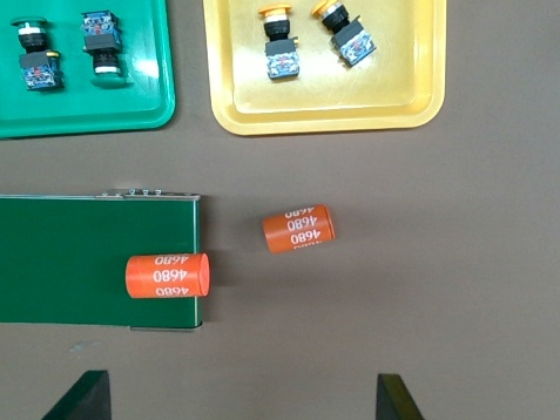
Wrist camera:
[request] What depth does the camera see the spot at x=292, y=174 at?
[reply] around 55.9 centimeters
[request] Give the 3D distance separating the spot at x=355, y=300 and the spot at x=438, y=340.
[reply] around 12.5 centimeters
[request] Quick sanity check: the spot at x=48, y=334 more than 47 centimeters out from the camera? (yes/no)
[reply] yes
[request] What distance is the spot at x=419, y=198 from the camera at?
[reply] around 56.2 centimeters
